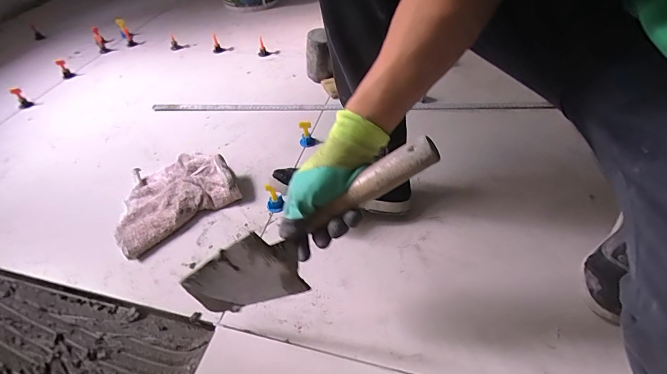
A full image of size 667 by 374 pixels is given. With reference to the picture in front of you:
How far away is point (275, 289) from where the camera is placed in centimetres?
43.1

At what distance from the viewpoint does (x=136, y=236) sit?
1.990ft

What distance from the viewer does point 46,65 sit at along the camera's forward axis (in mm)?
1038

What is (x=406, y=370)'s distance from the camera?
472 mm

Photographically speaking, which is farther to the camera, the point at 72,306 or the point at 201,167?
the point at 201,167

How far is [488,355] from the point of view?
47.7 centimetres

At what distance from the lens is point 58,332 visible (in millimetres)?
538

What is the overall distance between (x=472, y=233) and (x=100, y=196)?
0.699 metres

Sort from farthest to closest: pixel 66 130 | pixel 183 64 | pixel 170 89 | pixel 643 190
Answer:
pixel 183 64, pixel 170 89, pixel 66 130, pixel 643 190

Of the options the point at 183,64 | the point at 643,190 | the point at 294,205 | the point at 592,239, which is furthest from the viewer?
the point at 183,64

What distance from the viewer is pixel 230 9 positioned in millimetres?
1349

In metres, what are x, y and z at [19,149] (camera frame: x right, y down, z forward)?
(-0.691, -0.084, 0.810)

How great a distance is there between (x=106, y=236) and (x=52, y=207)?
0.455 ft

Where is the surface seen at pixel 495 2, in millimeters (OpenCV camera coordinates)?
(153, -174, 346)

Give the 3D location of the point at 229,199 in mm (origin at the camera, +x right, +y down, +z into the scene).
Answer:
(-191, 22, 673)

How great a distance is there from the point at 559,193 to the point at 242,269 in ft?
1.849

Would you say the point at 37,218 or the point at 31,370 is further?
the point at 37,218

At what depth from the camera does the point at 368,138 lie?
1.266 ft

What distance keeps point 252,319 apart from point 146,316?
17.5 centimetres

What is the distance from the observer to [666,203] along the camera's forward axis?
0.254 meters

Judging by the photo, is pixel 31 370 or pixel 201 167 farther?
pixel 201 167

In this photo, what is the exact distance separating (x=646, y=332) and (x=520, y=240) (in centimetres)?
40.3

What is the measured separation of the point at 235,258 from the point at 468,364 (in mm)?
324
